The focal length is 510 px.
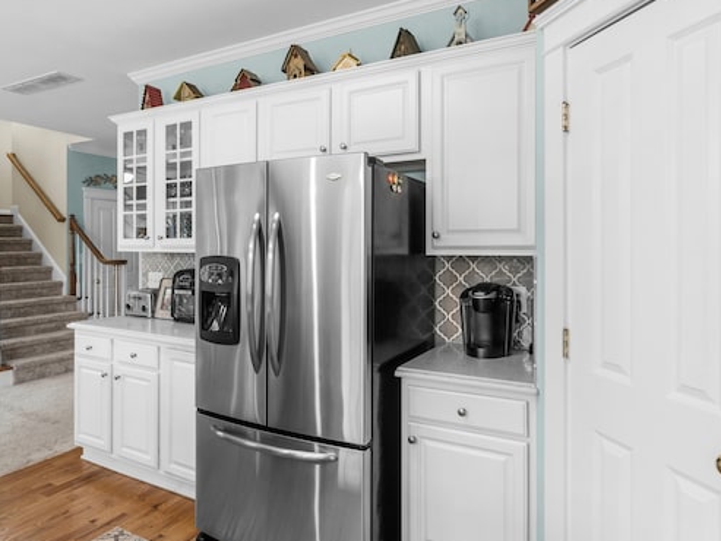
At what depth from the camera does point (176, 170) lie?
3285 mm

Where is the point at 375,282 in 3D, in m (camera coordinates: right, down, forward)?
(0.06, 0.05, 2.05)

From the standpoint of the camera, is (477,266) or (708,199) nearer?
(708,199)

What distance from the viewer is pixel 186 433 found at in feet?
9.21

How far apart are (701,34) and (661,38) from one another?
108 millimetres

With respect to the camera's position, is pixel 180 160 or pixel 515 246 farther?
pixel 180 160

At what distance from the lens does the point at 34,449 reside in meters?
3.56

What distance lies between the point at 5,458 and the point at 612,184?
3.92 metres

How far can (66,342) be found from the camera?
579 centimetres

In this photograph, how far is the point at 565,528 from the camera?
1.70 m

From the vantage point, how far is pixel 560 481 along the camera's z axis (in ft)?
5.62

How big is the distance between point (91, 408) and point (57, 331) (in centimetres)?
326

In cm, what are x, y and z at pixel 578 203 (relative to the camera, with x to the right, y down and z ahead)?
(68, -21, 161)

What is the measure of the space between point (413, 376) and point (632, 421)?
90 cm

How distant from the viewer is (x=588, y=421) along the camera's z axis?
1609 mm

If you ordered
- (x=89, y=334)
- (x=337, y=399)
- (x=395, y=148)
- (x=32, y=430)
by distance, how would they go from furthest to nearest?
(x=32, y=430) > (x=89, y=334) > (x=395, y=148) > (x=337, y=399)

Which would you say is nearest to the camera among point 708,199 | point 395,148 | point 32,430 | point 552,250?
point 708,199

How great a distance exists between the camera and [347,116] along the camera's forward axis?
261 centimetres

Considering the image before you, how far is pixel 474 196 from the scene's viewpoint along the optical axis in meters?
2.32

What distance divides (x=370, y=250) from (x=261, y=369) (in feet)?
2.32

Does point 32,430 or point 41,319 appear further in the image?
point 41,319

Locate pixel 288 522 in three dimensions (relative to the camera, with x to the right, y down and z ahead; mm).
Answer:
(-300, 1048, 2180)

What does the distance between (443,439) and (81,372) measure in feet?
7.95
